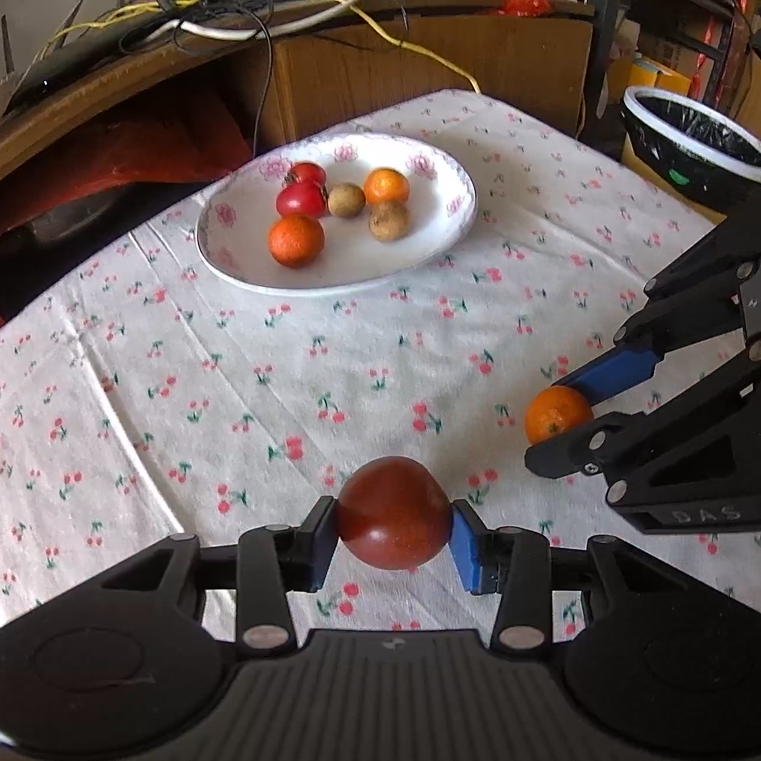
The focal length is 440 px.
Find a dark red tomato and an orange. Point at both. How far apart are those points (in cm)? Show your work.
Dark red tomato: at (393, 511), depth ~ 13.6 cm
Orange: at (557, 414), depth ~ 17.0 cm
Offset across the image ~ 7.4 cm
Depth offset = 17.0 - 13.6 = 3.4 cm
Straight-line distance = sqrt(offset across the image**2 + depth offset**2) = sqrt(7.4**2 + 3.4**2) = 8.1 cm
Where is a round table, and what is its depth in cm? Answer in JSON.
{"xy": [98, 410], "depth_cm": 21.6}
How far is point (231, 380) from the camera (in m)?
0.226
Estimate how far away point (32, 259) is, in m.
0.320
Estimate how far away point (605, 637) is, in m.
0.056
